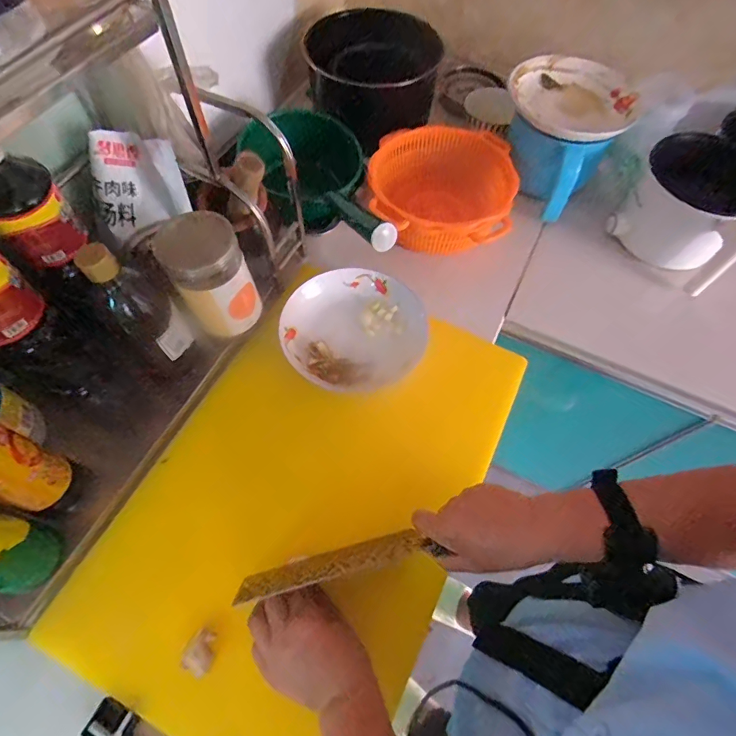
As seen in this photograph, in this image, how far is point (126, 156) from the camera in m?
0.526

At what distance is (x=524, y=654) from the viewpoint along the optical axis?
1.300 ft

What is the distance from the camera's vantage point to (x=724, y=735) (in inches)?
7.68

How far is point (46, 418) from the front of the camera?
530mm

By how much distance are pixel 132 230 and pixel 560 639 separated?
63.9 centimetres

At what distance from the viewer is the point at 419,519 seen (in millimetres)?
437

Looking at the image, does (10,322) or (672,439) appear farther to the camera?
(672,439)

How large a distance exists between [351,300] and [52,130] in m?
0.396

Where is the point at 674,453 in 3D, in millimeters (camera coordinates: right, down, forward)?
(591, 165, 857)

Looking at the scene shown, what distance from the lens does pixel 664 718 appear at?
222mm

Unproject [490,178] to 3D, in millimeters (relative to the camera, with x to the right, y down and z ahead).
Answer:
(202, -311, 730)

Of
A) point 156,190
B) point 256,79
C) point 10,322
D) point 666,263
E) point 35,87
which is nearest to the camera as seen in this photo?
point 35,87

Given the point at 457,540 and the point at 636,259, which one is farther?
the point at 636,259

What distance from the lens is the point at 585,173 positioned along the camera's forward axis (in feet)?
2.173

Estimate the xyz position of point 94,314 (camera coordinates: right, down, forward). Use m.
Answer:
(-0.332, -0.065, 0.539)

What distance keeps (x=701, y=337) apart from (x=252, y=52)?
945mm

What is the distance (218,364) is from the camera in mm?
588

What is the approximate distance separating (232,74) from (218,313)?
548mm

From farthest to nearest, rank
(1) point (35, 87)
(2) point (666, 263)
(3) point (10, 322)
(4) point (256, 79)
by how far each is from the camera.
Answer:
(4) point (256, 79), (2) point (666, 263), (3) point (10, 322), (1) point (35, 87)

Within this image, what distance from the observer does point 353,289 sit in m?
0.628

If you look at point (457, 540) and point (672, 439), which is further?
point (672, 439)

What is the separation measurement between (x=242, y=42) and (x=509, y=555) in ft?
2.881

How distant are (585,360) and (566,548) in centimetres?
36.6
